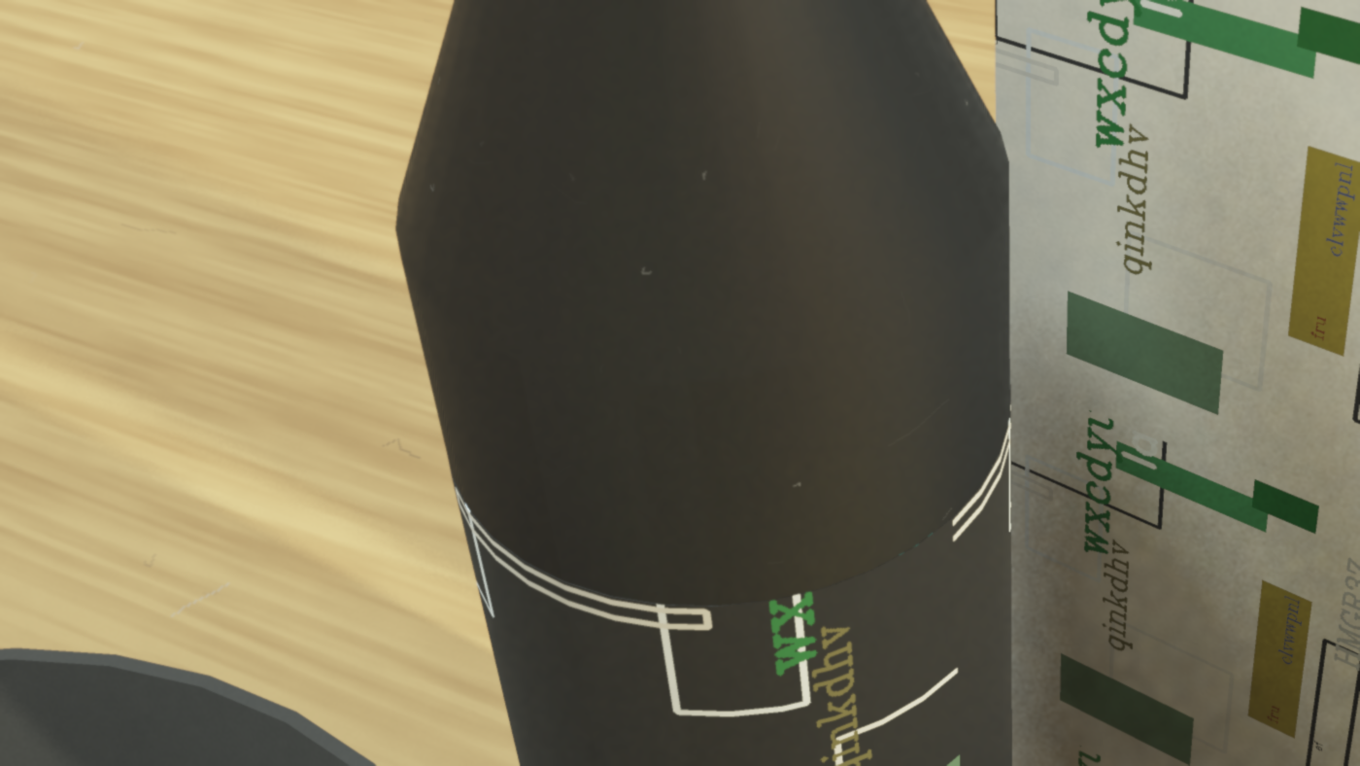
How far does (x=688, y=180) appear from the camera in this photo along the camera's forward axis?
228 millimetres

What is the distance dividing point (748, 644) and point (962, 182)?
63mm

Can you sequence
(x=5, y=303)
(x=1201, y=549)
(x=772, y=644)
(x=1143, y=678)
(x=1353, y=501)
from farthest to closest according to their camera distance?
(x=5, y=303) → (x=1143, y=678) → (x=1201, y=549) → (x=1353, y=501) → (x=772, y=644)

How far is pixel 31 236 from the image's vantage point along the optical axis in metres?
0.600

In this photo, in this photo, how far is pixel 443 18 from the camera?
0.669 metres

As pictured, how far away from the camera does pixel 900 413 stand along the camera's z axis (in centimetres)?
24.7

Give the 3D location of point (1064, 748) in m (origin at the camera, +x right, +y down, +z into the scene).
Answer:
(0.068, 0.065, 0.379)

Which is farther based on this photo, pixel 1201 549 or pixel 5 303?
pixel 5 303

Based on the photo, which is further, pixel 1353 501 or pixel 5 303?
pixel 5 303

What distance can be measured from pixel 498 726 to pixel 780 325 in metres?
0.230

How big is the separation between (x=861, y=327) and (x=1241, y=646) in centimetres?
12.7

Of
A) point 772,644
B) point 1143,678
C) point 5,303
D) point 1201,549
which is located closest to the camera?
point 772,644

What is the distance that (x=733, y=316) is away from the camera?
23.3 centimetres

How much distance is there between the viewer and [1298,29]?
0.857ft

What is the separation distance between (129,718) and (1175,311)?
0.218 m

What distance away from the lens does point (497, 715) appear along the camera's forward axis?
447 mm

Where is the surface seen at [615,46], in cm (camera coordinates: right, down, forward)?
(-0.7, -3.6, 22.5)

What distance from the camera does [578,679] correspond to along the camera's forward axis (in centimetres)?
27.6

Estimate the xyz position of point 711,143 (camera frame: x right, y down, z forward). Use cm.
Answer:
(0.3, -2.6, 22.7)

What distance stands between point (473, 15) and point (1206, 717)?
0.599ft

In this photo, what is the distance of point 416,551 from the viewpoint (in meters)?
0.487

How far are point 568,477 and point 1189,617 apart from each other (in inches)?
5.12

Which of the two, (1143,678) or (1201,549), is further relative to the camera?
(1143,678)
